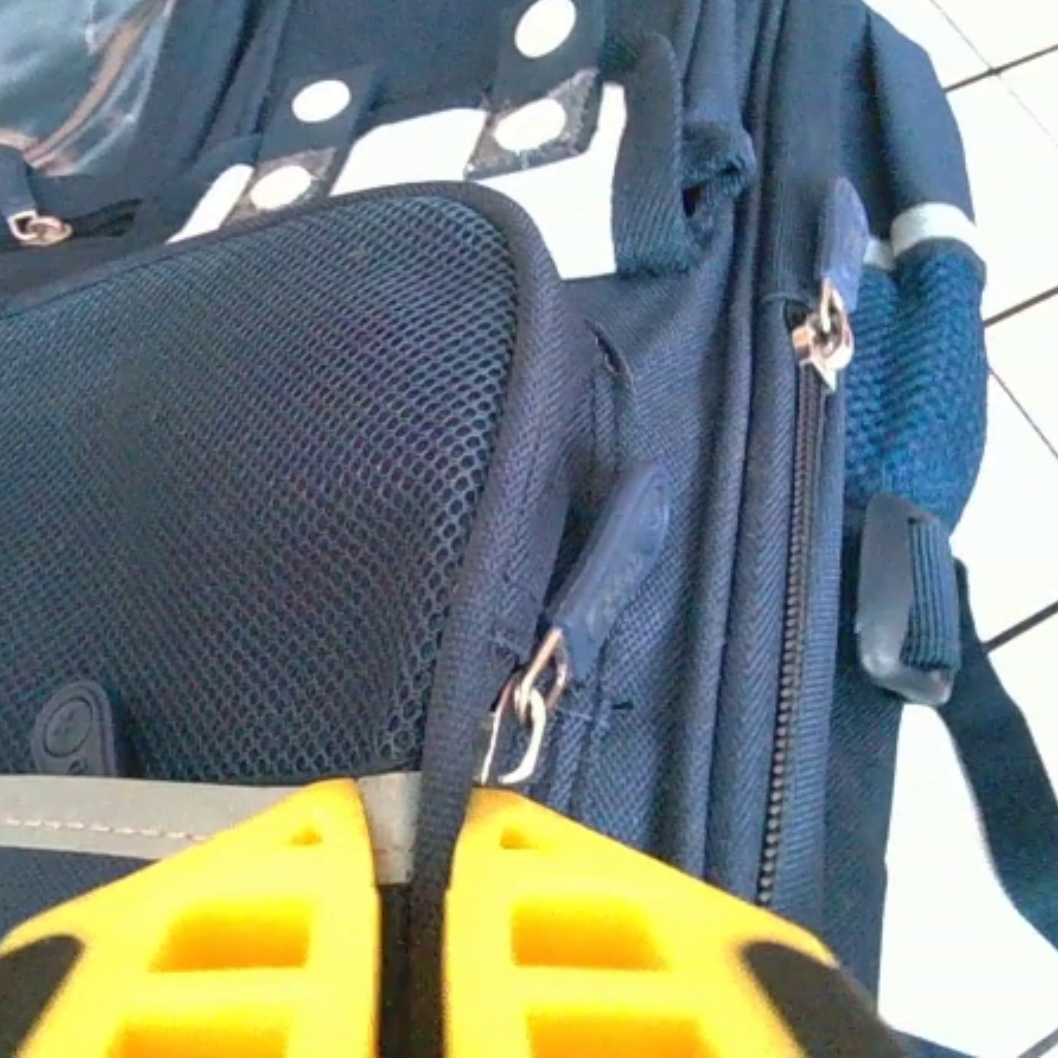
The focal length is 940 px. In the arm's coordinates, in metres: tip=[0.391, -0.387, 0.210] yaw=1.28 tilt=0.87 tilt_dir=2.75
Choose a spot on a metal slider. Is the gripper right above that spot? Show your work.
Metal slider: pixel (525, 703)
Spot straight below the gripper: (334, 874)
Offset right in the image ≈ 0.010 m
Offset up in the image ≈ 0.012 m
Image right, in the arm's axes = (cos(yaw), sin(yaw)) = (cos(1.28), sin(1.28)) = (0.287, 0.958)
Image up, in the arm's axes = (-sin(yaw), cos(yaw)) = (-0.958, 0.287)
Move = offset right · image right + offset up · image up = 0.010 · (0.287, 0.958) + 0.012 · (-0.958, 0.287) = (-0.009, 0.013) m
Target = tip + move = (0.391, -0.387) + (-0.009, 0.013) = (0.382, -0.374) m
Length of the move = √((-0.009)² + 0.013²) = 0.016 m
Lined up (within 0.02 m)? 0.016 < 0.02, so yes
